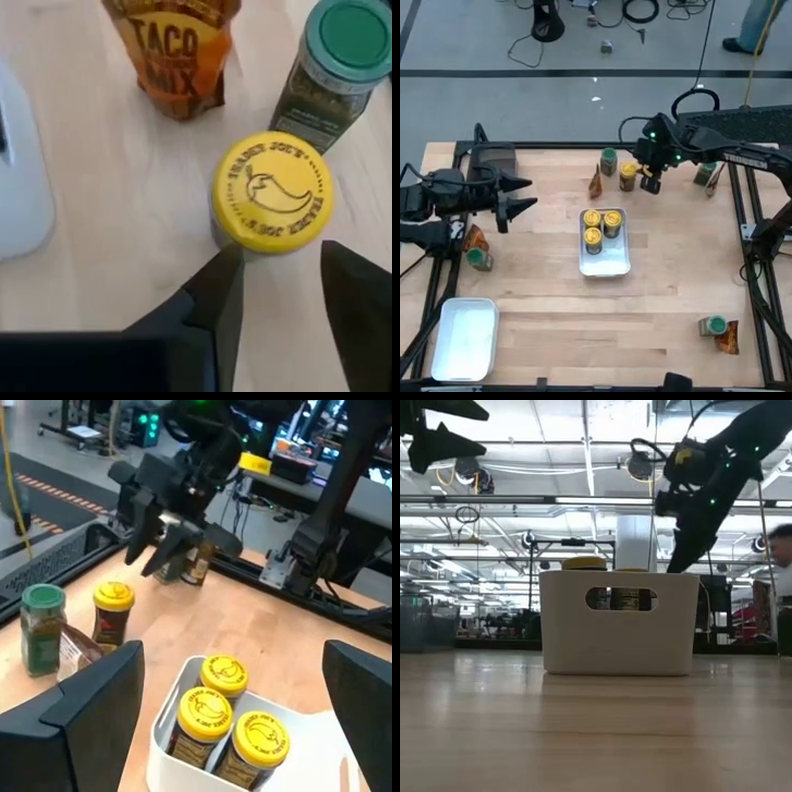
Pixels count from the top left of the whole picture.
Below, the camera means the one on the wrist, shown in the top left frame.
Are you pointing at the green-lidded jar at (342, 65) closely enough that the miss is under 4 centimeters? no
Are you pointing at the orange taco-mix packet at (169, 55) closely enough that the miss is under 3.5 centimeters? no
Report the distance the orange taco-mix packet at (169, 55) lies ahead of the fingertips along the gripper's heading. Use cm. approximately 10.2 centimeters
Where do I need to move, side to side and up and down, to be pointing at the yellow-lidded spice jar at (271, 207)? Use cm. left: 0.1 centimeters, up: 0.7 centimeters
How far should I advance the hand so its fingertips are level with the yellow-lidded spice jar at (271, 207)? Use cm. approximately 2.6 centimeters
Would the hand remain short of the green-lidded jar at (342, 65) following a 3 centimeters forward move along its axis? yes
